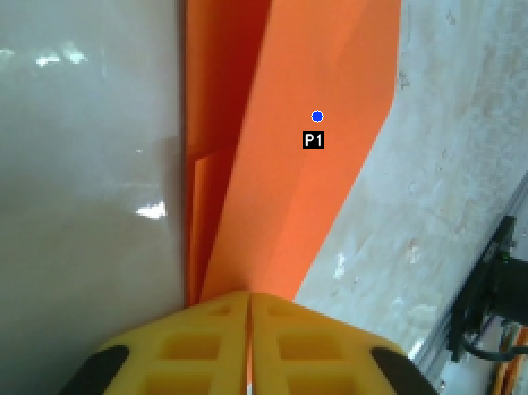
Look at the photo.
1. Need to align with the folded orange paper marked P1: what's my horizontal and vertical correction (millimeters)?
18 millimeters to the right; 43 millimeters up.
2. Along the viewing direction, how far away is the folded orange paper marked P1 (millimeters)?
Around 99 millimeters.
